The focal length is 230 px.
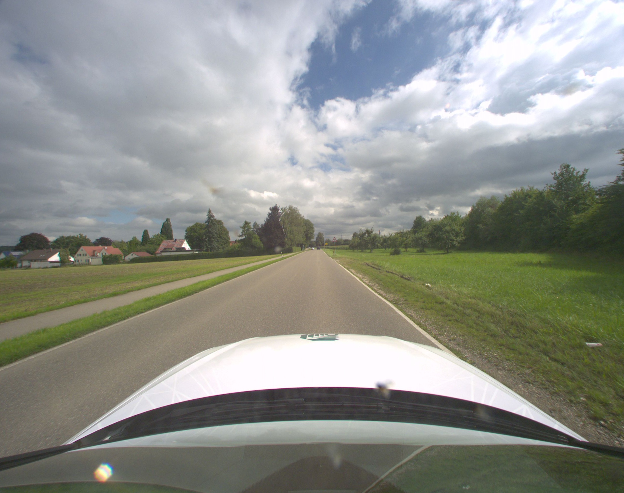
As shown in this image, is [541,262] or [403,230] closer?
[541,262]

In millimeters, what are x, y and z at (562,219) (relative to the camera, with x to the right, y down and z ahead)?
(30418, -3167, 28926)

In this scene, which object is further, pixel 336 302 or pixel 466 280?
pixel 466 280

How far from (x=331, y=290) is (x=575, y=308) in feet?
18.8

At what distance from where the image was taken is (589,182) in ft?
96.5

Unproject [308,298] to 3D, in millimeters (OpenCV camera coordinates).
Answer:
(-231, 1556, 6960)

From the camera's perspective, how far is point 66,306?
31.0 ft

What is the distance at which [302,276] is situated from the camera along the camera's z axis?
480 inches

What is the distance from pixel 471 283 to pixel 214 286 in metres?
9.85

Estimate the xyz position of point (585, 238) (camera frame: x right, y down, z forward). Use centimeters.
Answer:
(2626, -62, 2277)

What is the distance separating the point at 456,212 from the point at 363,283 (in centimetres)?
7158

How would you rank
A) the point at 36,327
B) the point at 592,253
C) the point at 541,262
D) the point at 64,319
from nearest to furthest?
the point at 36,327 → the point at 64,319 → the point at 541,262 → the point at 592,253

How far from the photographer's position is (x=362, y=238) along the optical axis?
200 ft

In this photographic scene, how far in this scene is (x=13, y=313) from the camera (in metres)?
9.55

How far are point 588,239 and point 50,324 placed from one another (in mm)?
38652

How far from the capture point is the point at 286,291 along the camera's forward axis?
8.03 metres

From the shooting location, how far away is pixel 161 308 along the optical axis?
21.1 feet

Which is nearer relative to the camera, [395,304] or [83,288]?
[395,304]

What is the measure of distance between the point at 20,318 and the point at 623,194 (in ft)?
109

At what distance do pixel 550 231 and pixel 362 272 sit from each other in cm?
3113

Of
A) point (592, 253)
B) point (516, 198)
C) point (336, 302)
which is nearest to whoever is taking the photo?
point (336, 302)

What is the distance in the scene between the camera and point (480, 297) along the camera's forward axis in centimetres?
619

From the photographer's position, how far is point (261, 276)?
41.9 feet
